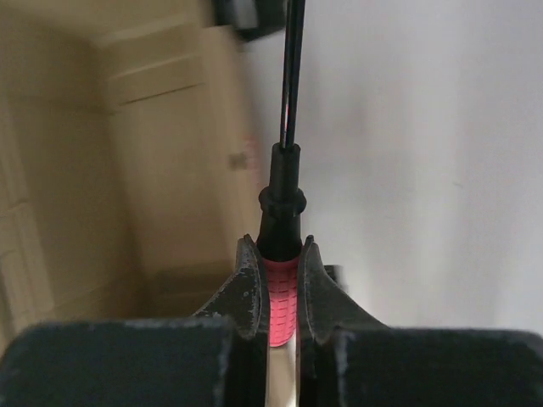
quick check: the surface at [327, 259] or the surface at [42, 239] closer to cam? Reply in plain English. I'd say the surface at [42, 239].
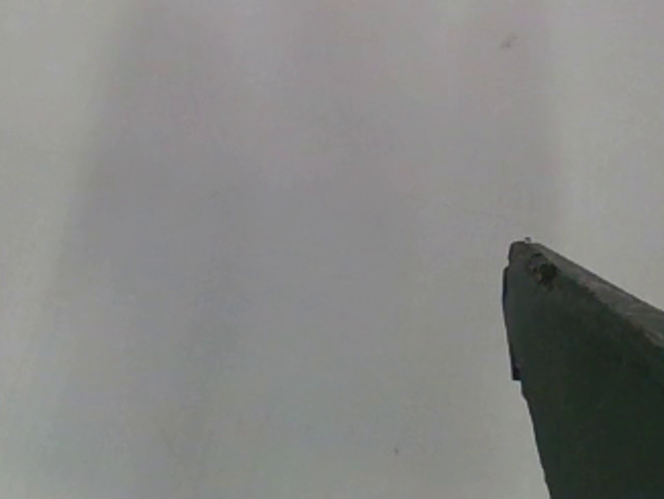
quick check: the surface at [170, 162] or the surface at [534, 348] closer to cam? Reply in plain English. I'd say the surface at [534, 348].
